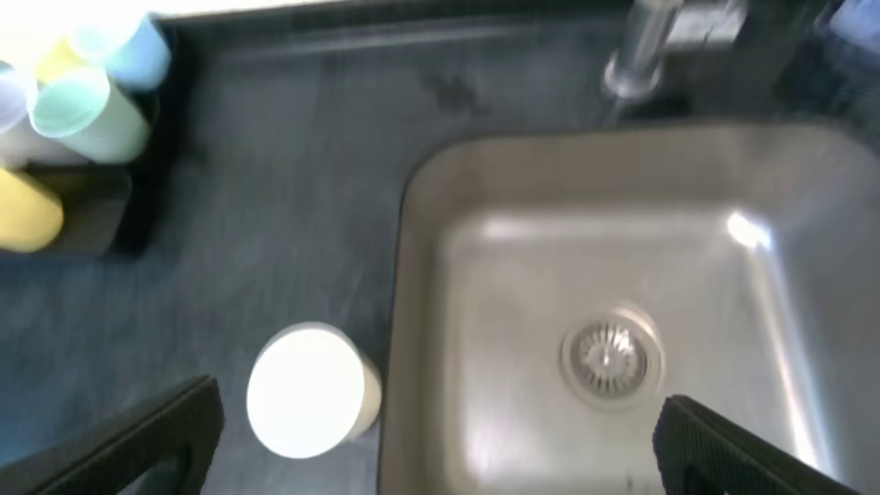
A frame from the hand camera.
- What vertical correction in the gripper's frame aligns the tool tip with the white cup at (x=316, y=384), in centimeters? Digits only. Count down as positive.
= 13.2
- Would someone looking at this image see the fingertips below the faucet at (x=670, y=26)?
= yes
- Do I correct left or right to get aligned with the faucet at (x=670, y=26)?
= right
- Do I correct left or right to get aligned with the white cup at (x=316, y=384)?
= left
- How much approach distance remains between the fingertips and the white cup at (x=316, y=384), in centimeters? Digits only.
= 14.0
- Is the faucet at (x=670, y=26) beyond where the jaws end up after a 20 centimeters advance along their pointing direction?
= yes
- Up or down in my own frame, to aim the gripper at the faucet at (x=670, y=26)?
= up
